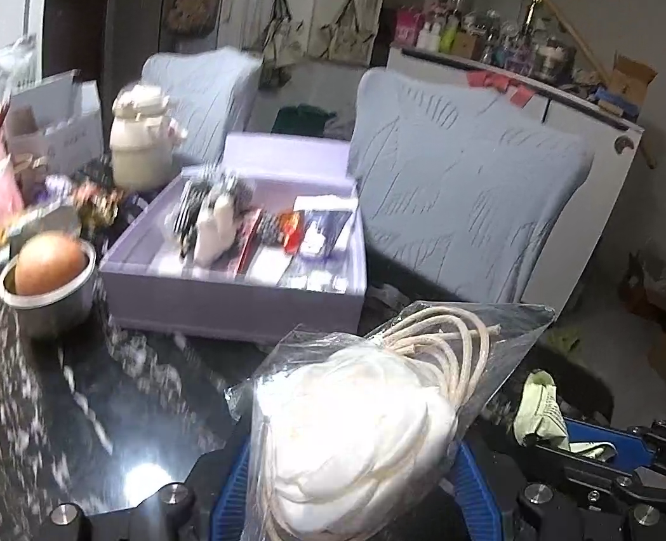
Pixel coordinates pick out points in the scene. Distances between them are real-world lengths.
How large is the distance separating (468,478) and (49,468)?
260mm

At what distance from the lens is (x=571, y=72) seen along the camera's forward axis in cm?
137.7

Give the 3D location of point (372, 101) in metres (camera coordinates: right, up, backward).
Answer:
(0.072, 0.324, -0.692)

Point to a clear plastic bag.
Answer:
(373,432)

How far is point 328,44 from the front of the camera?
225.3 cm

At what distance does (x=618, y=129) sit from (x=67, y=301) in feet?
5.468

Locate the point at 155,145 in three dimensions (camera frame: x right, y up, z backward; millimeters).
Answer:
(-256, 187, -506)

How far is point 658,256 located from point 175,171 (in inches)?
106.80

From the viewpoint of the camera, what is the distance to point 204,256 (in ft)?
1.170

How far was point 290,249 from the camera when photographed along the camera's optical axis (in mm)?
421

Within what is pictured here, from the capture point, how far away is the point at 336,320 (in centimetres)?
30.7

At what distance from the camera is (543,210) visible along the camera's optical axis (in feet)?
1.829

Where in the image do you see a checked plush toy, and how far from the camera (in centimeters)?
(211,216), 33.9 centimeters

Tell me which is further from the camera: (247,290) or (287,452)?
(247,290)

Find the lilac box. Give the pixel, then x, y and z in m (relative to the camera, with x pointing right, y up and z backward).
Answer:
(240, 293), at (-0.071, -0.016, -0.293)

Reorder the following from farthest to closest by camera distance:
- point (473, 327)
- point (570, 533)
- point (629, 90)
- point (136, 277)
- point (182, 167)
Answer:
1. point (629, 90)
2. point (182, 167)
3. point (136, 277)
4. point (473, 327)
5. point (570, 533)

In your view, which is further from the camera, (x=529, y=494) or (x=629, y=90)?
(x=629, y=90)

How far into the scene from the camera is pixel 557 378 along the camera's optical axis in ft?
1.053

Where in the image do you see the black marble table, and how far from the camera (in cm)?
[56,413], 22.2 cm

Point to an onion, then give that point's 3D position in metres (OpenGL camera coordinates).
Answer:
[49, 273], at (-0.229, 0.005, -0.255)

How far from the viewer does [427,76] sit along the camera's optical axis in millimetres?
1576

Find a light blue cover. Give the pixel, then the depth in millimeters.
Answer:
(468, 204), 628 millimeters

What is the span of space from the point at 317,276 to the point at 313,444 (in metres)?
0.267
